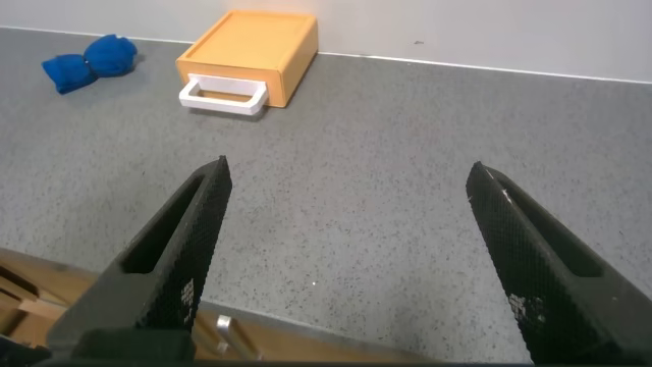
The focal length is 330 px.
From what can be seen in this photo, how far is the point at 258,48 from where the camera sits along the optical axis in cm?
59.8

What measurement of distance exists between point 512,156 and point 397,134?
173mm

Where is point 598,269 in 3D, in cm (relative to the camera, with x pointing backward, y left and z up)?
(-7.7, -6.5, -1.9)

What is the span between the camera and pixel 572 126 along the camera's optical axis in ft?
1.728

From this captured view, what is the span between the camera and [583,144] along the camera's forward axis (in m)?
0.499

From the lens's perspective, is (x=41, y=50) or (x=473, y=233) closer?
(x=473, y=233)

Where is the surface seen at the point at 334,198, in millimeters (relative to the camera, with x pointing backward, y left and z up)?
(-456, -15, -15)

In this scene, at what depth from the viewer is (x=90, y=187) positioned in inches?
19.50

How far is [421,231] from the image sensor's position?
0.414 meters

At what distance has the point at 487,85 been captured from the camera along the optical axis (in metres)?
0.613

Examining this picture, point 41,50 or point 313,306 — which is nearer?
point 313,306

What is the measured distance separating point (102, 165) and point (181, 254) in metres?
0.547

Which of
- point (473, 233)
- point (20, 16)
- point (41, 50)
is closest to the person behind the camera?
point (473, 233)

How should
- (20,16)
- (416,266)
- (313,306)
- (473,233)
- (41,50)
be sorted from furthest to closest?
(20,16) > (41,50) > (473,233) > (416,266) > (313,306)

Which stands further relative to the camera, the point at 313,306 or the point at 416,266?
the point at 416,266

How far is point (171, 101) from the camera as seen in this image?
0.627 meters

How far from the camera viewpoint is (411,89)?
61.5 cm

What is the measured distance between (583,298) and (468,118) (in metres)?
0.535

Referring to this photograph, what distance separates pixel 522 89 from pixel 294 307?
0.556m

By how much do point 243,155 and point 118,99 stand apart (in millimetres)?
325

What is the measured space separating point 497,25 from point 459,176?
330 millimetres

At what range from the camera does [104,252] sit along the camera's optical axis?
41.9 cm

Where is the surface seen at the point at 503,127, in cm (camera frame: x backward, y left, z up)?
(-53.3, -29.2, 9.6)
